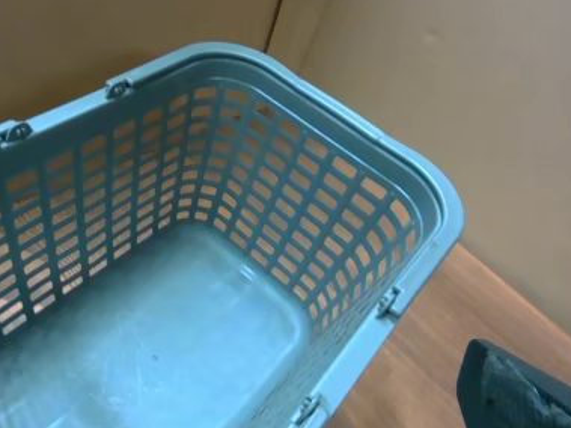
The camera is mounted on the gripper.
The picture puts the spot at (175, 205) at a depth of 60.5 centimeters.
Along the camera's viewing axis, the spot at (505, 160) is 75.6 centimeters out.
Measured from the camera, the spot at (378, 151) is 46.9 centimeters away.
